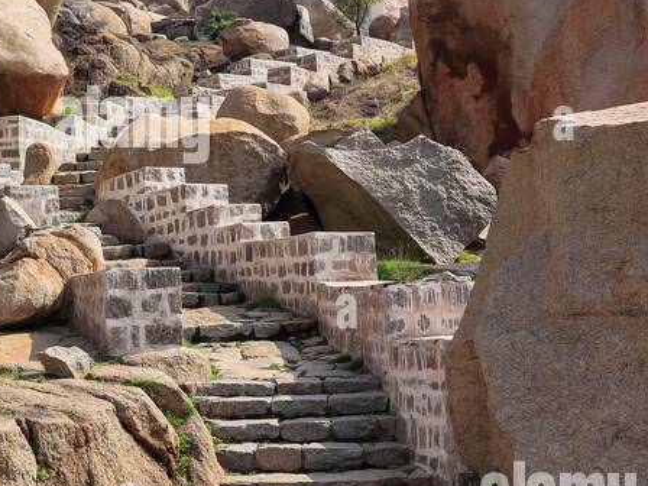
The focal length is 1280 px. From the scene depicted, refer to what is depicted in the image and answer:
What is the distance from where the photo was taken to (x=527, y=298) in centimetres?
573

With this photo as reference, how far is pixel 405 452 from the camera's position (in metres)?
7.94

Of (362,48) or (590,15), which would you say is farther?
(362,48)

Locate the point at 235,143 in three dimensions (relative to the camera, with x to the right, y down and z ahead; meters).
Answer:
(-0.92, -1.02, 13.18)

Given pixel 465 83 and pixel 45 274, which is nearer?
pixel 45 274

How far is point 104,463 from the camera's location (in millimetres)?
6464

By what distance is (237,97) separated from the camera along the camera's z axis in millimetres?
16723

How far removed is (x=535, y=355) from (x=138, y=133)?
27.4 feet

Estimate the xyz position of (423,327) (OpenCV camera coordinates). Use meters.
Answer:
(0.63, 0.55, 8.55)

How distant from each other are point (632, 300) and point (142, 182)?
25.3ft

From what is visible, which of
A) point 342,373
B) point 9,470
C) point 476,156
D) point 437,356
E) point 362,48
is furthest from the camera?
point 362,48

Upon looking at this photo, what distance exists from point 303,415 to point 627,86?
510cm

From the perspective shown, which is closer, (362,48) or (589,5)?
(589,5)

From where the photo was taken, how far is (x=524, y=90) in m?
14.2

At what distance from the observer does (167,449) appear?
701 centimetres

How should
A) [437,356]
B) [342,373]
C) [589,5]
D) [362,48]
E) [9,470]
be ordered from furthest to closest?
[362,48] > [589,5] > [342,373] > [437,356] > [9,470]

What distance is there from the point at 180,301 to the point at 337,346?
1227mm

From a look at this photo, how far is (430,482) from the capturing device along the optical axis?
7.58m

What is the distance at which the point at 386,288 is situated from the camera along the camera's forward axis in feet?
28.3

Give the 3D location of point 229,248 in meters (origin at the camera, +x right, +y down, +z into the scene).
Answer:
(-0.83, 0.04, 11.21)

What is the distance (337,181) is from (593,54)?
258cm

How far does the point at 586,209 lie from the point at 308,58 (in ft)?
69.6

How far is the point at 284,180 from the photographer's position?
44.2 ft
